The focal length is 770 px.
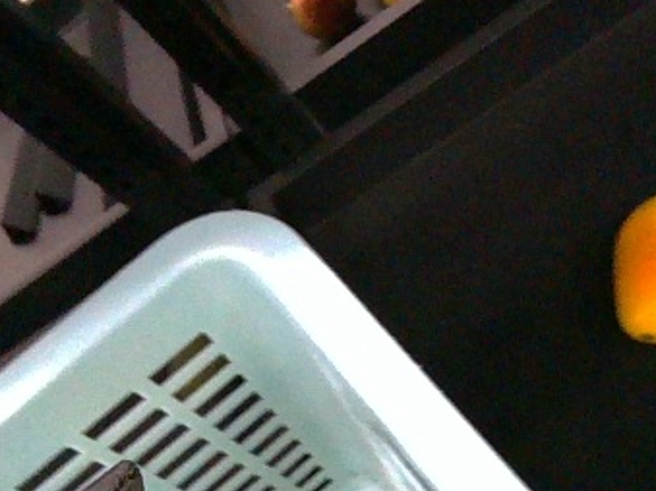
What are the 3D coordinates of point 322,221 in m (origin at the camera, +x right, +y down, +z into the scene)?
(-0.005, -0.025, 0.827)

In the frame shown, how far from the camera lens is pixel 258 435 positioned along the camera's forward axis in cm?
32.4

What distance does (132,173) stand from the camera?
76.3cm

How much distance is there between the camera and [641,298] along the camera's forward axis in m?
0.541

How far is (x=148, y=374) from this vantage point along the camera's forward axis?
0.878ft

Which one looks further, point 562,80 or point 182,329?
point 562,80

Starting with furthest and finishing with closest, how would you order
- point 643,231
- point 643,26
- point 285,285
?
point 643,26 > point 643,231 > point 285,285

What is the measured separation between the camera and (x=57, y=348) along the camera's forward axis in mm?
253

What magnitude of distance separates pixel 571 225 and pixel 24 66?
0.481 m

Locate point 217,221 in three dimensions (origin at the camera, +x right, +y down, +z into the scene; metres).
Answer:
(-0.035, -0.007, 0.256)

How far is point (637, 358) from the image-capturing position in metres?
0.546

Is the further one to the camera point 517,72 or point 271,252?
point 517,72

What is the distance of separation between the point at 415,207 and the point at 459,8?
0.225 metres

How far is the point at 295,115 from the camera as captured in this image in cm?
80.0

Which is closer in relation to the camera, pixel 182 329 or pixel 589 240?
pixel 182 329

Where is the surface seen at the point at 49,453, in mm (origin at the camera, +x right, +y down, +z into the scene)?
(-95, 71, 265)

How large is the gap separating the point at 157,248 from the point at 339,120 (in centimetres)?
65.2

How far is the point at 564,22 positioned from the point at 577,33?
0.021 metres

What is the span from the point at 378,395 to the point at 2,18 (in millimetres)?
576

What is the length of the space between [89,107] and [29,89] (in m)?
0.051

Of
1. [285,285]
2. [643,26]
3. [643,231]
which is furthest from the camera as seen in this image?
[643,26]

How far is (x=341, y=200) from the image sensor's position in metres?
0.819

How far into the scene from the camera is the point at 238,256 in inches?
9.81
